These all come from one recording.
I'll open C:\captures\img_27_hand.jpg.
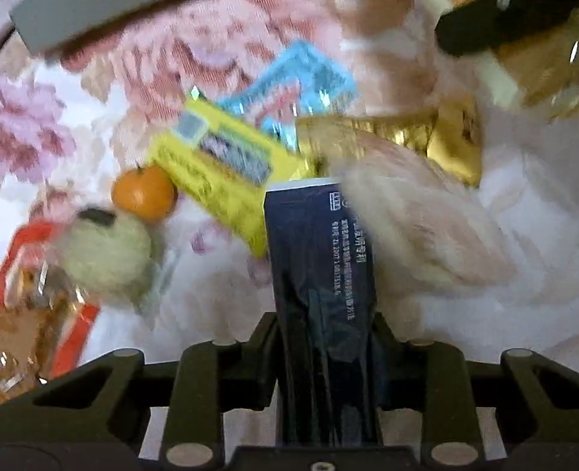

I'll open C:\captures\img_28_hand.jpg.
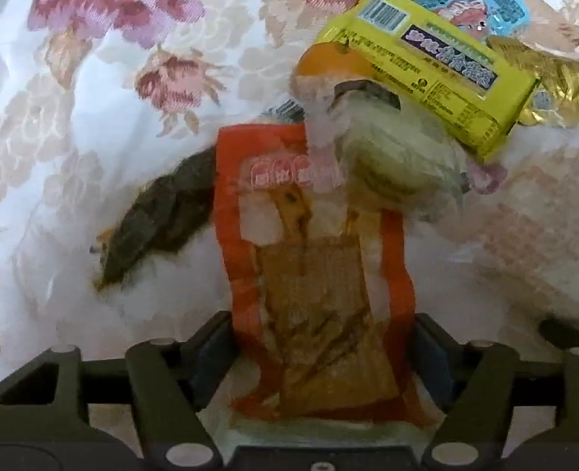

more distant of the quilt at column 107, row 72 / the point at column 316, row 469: quilt at column 107, row 72
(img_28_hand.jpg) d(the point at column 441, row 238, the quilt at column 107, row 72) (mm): 179
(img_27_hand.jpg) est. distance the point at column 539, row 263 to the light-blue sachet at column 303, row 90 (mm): 161
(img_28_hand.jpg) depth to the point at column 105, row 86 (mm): 205
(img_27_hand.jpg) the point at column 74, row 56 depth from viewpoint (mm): 270
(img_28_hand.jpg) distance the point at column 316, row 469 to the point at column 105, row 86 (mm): 206
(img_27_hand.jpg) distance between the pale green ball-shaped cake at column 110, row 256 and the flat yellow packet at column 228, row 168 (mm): 76
